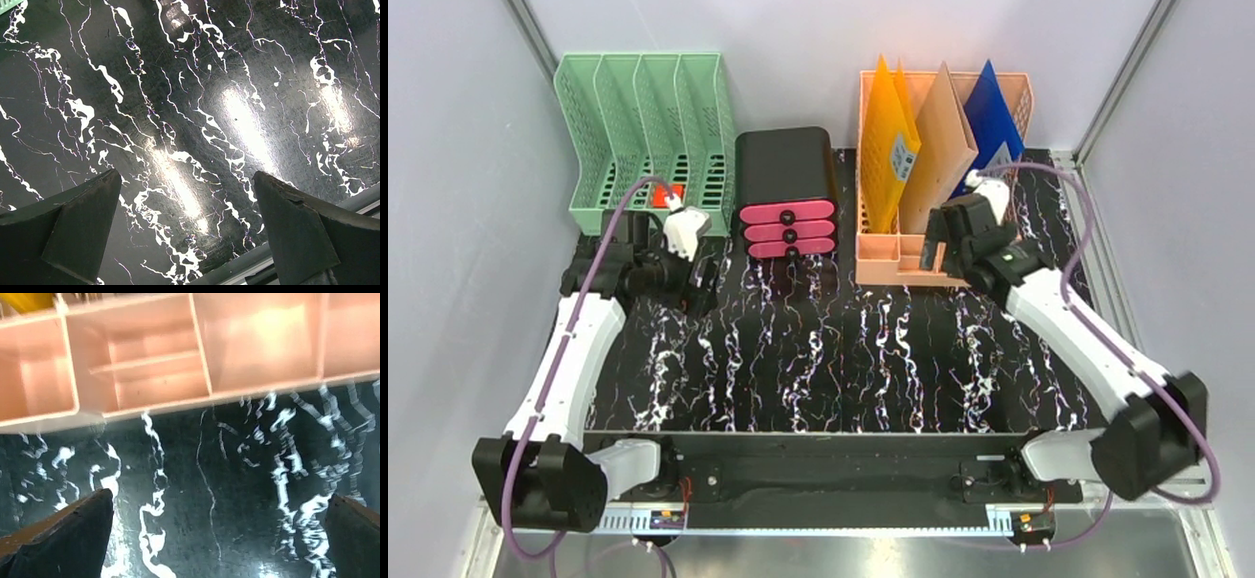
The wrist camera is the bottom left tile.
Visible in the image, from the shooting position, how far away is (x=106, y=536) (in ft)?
0.476

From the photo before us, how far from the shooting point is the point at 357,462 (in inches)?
11.76

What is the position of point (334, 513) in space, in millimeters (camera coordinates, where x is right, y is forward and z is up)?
(53, 133, -29)

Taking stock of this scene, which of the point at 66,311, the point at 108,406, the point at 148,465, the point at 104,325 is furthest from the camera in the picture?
the point at 148,465

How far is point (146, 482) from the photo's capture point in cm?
32.2

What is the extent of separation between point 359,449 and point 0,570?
0.932ft

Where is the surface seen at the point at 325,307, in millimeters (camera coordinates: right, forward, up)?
(85, 231, 80)

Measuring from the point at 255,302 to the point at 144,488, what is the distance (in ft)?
0.569

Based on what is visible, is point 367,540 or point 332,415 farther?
point 332,415

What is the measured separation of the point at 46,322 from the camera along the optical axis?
247 millimetres

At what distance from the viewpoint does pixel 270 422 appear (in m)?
0.309

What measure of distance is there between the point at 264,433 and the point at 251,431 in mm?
11

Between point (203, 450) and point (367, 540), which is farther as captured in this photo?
point (203, 450)

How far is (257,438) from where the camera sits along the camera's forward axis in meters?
0.310

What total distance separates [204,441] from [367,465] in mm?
136

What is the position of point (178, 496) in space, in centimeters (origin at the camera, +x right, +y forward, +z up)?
(-0.9, 31.9, -5.2)

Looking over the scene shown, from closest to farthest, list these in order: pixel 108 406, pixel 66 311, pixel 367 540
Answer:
pixel 367 540 → pixel 66 311 → pixel 108 406

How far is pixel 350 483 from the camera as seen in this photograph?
0.982 feet

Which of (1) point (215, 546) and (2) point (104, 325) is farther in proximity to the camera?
(1) point (215, 546)

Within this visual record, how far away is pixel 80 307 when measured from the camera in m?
0.237

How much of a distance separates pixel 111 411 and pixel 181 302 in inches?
4.01

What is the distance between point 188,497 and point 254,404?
9.6 cm

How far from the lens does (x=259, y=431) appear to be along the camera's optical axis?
31.0cm
